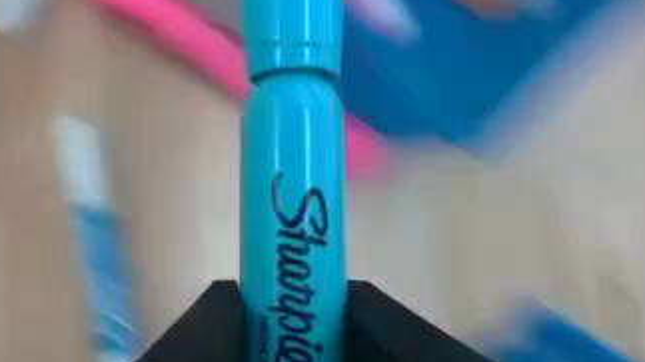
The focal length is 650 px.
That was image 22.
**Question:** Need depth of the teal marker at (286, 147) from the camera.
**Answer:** It's about 93 mm away.

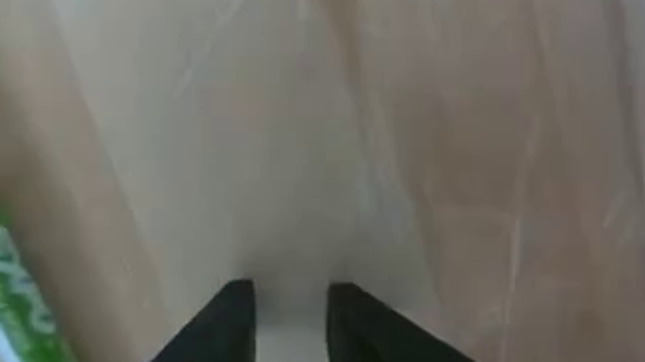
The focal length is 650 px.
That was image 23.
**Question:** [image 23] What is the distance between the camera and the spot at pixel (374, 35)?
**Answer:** Its depth is about 97 mm.

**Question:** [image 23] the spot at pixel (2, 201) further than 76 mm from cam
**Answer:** Yes.

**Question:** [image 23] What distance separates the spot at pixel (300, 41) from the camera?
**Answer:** 96 mm or so.

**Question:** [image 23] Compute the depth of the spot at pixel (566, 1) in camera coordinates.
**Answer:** I'd say 98 mm.

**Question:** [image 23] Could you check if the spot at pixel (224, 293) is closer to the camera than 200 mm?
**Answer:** Yes.

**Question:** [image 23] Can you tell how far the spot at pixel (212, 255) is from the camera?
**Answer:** About 104 mm from the camera.

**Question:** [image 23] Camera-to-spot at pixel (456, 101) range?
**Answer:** Looks like 101 mm.

